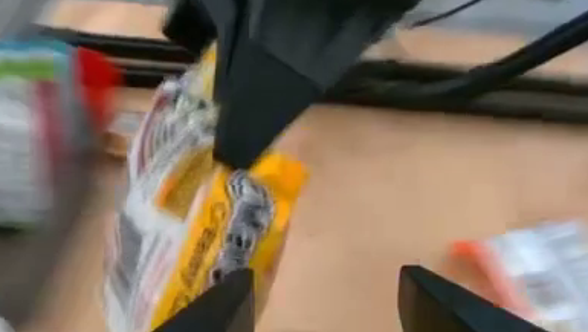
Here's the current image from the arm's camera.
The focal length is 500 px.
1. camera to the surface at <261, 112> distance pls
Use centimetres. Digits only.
14.9
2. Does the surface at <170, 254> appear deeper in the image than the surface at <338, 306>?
No.
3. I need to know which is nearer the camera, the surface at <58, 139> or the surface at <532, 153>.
surface at <58, 139>
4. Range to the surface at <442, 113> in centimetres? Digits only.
58.1
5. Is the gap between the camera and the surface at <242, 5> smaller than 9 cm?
No.
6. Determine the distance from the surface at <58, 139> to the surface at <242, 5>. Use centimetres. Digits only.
28.5
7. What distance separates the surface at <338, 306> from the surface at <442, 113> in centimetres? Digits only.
28.4
